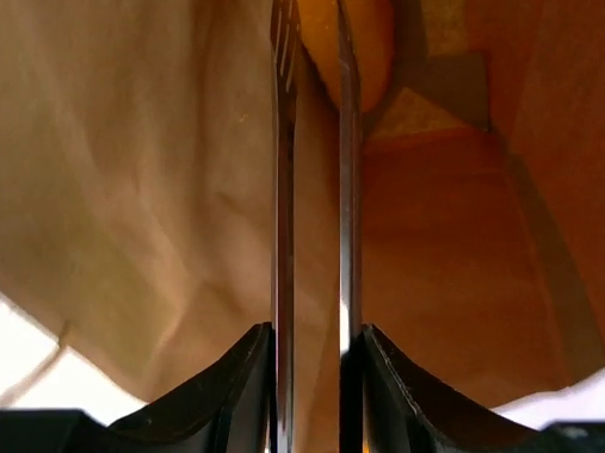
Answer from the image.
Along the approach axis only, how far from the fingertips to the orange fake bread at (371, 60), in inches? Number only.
6.9
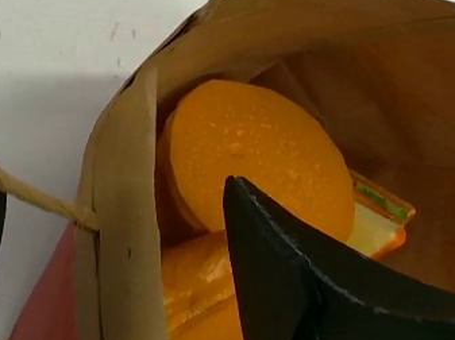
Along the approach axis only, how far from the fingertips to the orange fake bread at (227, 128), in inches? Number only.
3.3
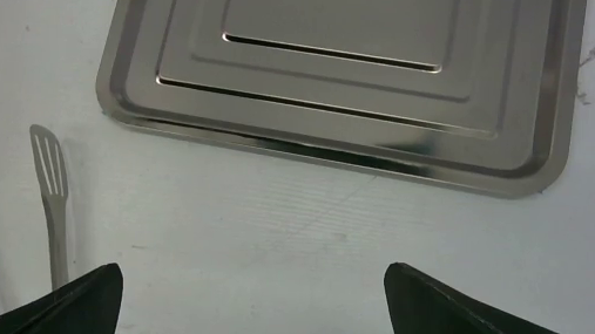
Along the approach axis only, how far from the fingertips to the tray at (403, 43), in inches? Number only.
9.0
